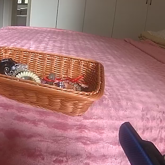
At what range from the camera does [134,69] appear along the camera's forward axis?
24.59 inches

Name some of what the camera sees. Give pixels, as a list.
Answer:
- cream beaded bracelet [28,76]

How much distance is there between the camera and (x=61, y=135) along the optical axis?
0.237m

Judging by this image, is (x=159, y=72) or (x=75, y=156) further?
(x=159, y=72)

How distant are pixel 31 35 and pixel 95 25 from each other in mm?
1314

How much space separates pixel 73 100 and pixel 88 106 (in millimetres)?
38

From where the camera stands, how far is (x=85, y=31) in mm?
2122

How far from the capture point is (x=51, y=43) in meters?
0.809

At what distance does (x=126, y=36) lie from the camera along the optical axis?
2.184m

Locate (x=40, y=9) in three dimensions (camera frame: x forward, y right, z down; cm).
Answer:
(193.6, -52.7, -95.1)

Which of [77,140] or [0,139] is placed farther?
[77,140]

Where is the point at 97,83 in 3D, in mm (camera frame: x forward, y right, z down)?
(288, 27, 2)

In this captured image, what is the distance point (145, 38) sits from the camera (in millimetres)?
1487

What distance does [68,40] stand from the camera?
0.945 metres

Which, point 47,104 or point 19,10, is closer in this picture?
point 47,104

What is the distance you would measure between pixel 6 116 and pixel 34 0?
2.034m

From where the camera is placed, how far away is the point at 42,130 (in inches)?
9.32

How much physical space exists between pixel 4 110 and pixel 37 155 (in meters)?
0.117
